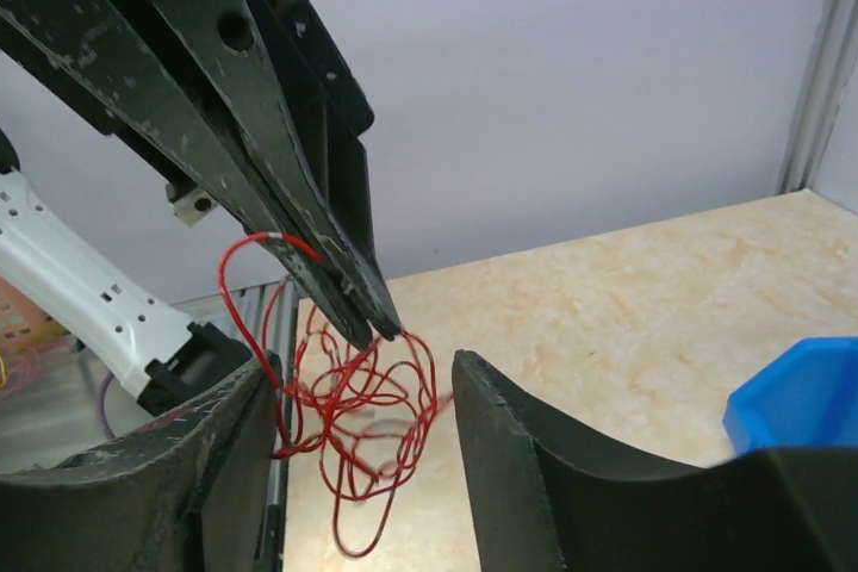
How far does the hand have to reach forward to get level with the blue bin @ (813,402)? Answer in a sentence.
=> The gripper's remaining advance to be level with the blue bin @ (813,402) is 9.3 cm.
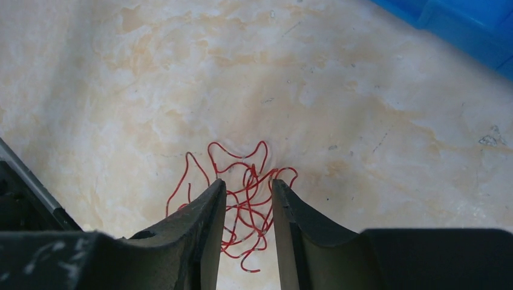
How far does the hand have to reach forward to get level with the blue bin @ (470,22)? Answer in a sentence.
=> The gripper's remaining advance to be level with the blue bin @ (470,22) is 3.2 cm.
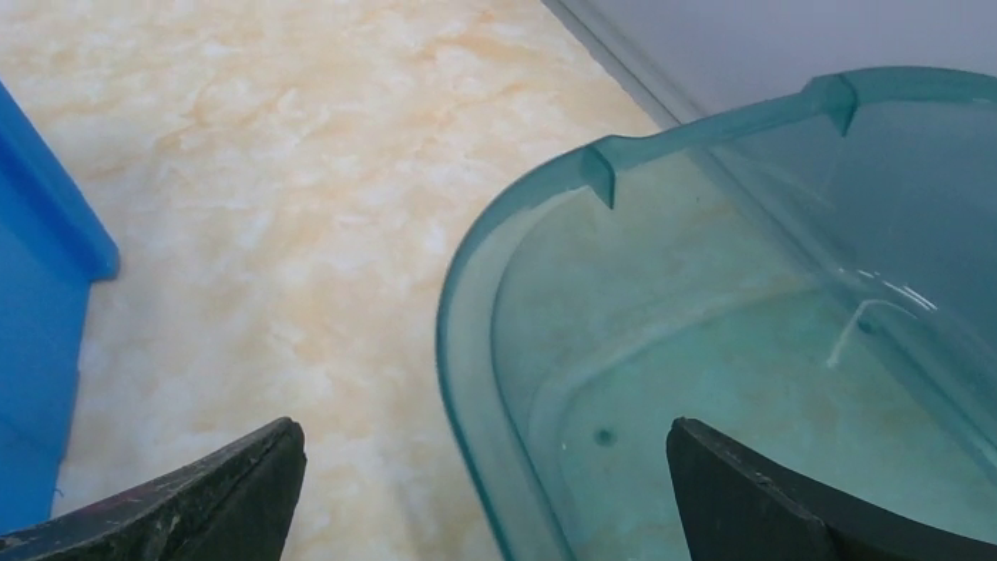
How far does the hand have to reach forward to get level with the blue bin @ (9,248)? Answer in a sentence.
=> The gripper's remaining advance to be level with the blue bin @ (9,248) is 7.7 cm.
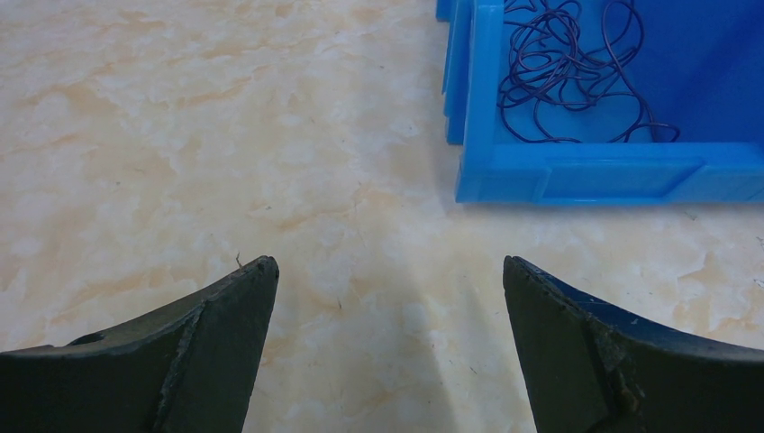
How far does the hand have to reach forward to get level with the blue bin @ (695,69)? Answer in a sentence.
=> The gripper's remaining advance to be level with the blue bin @ (695,69) is 12.4 cm.
